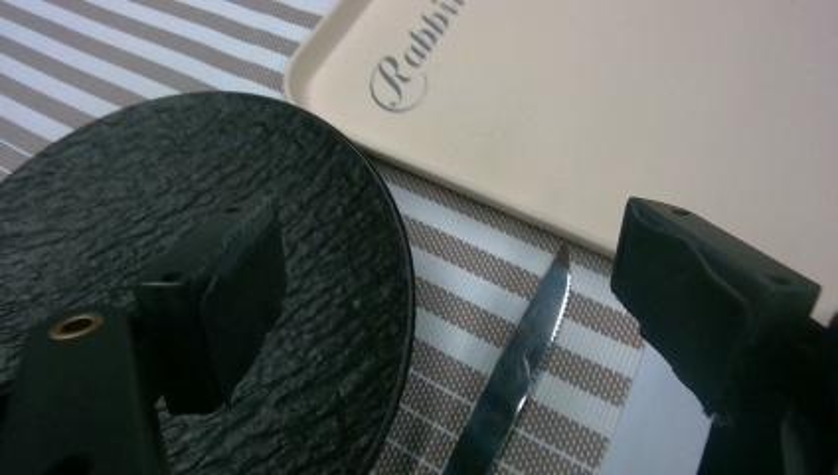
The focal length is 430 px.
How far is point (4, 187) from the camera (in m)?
0.19
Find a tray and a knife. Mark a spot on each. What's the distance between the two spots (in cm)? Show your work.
Tray: pixel (562, 105), depth ≈ 20.3 cm
Knife: pixel (504, 392), depth ≈ 15.7 cm
Gap in the image plane ≈ 12.5 cm
Depth gap = 20.3 - 15.7 = 4.6 cm
Straight-line distance = √(gap in the image plane² + depth gap²) = √(12.5² + 4.6²) = 13.3 cm
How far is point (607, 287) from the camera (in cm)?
17.0
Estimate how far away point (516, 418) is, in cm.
15.4
